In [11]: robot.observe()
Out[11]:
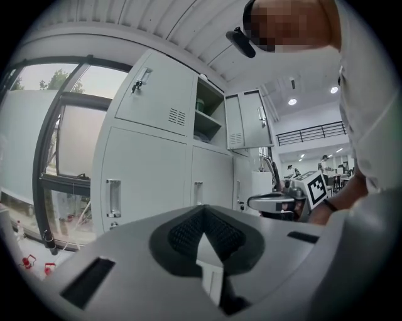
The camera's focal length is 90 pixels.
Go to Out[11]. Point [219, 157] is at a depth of 477 mm.
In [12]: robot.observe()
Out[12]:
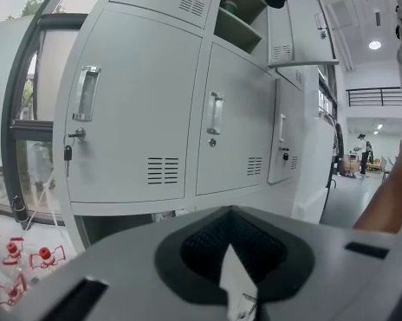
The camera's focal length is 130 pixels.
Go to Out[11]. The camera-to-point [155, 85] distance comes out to 297 mm.
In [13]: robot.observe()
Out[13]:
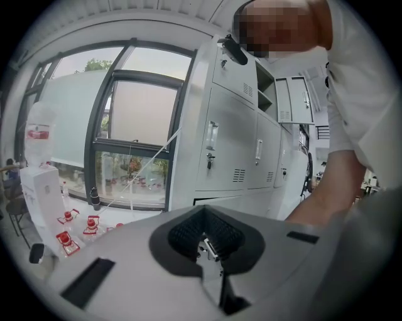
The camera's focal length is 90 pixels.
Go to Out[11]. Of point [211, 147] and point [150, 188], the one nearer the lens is point [150, 188].
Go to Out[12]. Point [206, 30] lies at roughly 251 mm from the camera.
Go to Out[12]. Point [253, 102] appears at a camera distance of 361 mm.
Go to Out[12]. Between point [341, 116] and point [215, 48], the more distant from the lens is point [341, 116].
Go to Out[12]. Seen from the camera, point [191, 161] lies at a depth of 318 mm.
